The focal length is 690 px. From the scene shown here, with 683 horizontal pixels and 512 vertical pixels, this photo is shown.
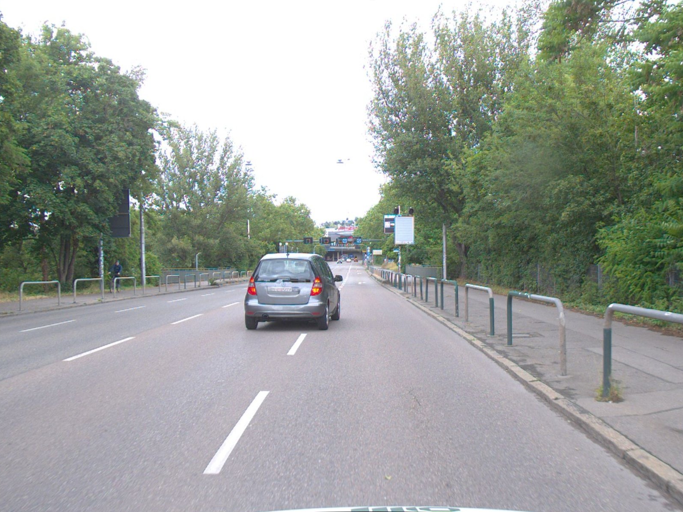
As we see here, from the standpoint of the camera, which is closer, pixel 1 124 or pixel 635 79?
pixel 635 79

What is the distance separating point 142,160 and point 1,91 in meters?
15.6

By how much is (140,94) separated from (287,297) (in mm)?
25090

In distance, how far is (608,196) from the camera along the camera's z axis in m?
20.8

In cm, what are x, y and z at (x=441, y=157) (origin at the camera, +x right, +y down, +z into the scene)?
(665, -625, 4564)

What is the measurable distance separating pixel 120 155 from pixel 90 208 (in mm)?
2747

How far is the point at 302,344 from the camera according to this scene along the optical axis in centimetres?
1205

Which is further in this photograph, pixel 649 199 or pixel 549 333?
pixel 649 199

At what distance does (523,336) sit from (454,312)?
6.66 meters

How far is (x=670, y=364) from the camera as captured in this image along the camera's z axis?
9.00 metres

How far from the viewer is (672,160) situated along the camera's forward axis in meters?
17.7

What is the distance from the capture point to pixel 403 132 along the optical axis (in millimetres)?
46469

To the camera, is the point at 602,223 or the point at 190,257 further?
the point at 190,257

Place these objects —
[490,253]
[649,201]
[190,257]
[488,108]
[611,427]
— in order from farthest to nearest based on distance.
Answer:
[190,257] > [488,108] > [490,253] > [649,201] > [611,427]

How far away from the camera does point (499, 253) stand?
37409mm

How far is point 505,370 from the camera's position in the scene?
30.7 feet

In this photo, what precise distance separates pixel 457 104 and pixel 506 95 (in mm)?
20143

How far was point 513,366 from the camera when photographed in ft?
30.7

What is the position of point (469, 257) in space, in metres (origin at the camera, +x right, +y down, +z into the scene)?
(9.13, 0.06, 48.91)

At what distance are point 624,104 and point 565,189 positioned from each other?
6.27 m

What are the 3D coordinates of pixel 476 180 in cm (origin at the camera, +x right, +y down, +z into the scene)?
(609, -326, 3087)

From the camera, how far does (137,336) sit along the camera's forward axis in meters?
13.4

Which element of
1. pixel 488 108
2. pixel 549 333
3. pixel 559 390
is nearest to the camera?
pixel 559 390
